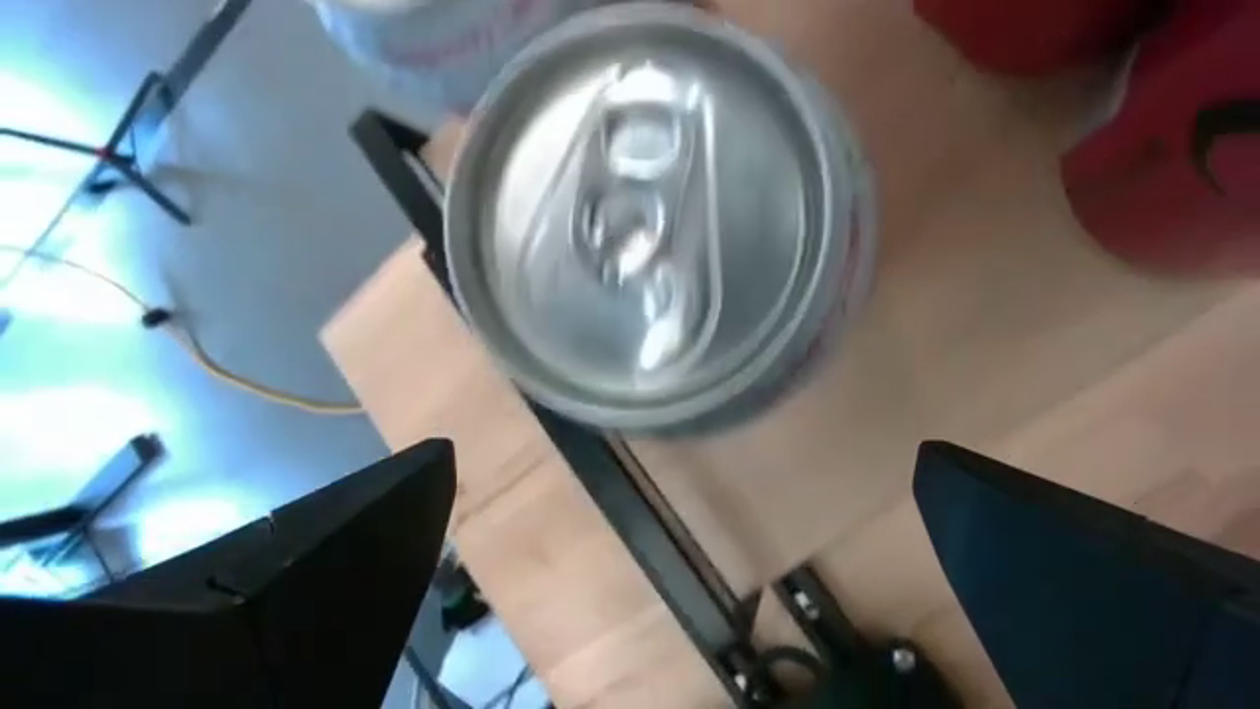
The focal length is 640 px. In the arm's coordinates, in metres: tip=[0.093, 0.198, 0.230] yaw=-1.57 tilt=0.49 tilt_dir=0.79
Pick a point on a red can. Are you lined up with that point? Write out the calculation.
Red can: at (1162, 176)
Where the gripper would land: (777, 417)
Error right in the image ≈ 0.082 m
Error up in the image ≈ 0.054 m
Image right, in the arm's axes = (cos(yaw), sin(yaw)) = (cos(-1.57), sin(-1.57)) = (0.001, -1.000)
Image up, in the arm's axes = (-sin(yaw), cos(yaw)) = (1.000, 0.001)
Move = error right × image right + error up × image up = 0.082 × (0.001, -1.000) + 0.054 × (1.000, 0.001) = (0.054, -0.082) m
New position = tip + move = (0.093, 0.198) + (0.054, -0.082) = (0.147, 0.116) m
Distance to move = √(0.054² + (-0.082)²) = 0.098 m
Lined up (within 0.02 m)? 0.098 ≥ 0.02, so no
